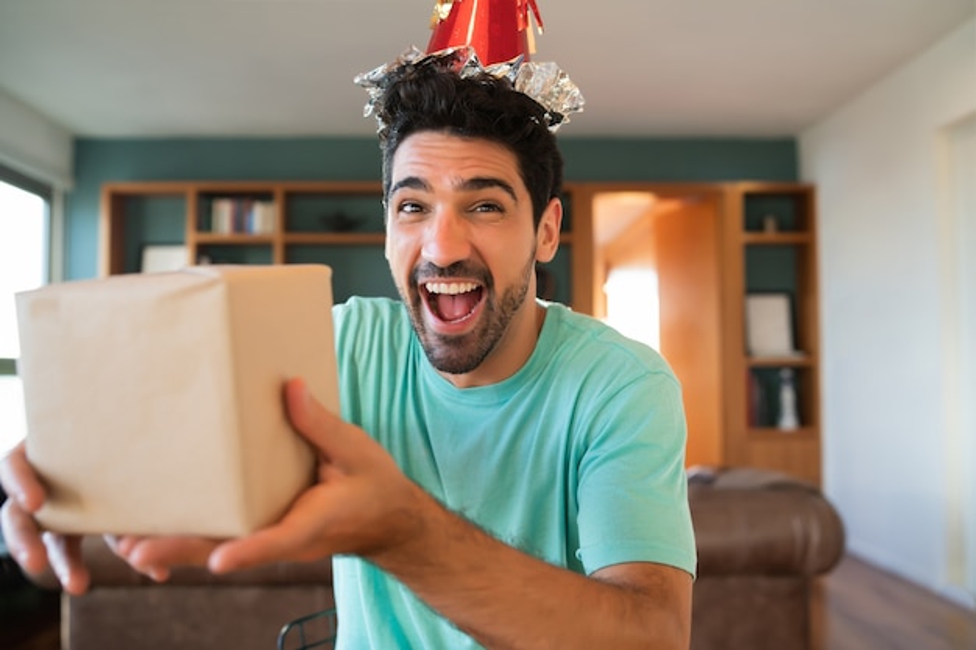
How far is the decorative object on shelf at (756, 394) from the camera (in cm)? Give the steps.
Edges: (752, 370), (753, 426)
Physical size ~ 39.4 cm
Apparent size = sqrt((753 - 752)**2 + (426 - 370)**2) = 56 px
Focal length ~ 750 px
Distance from the camera = focal length * physical size / apparent size = 750 * 39.4 / 56 = 527.7 cm
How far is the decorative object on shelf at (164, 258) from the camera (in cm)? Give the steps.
Edges: (141, 258), (188, 257)
Physical size ~ 33.1 cm
Apparent size = sqrt((188 - 141)**2 + (258 - 257)**2) = 47 px
Distance from the camera = focal length * physical size / apparent size = 750 * 33.1 / 47 = 528.2 cm
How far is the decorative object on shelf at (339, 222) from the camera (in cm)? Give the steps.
Edges: (319, 220), (364, 220)
Physical size ~ 31.8 cm
Apparent size = 364 - 319 = 45 px
Distance from the camera = focal length * physical size / apparent size = 750 * 31.8 / 45 = 530.0 cm
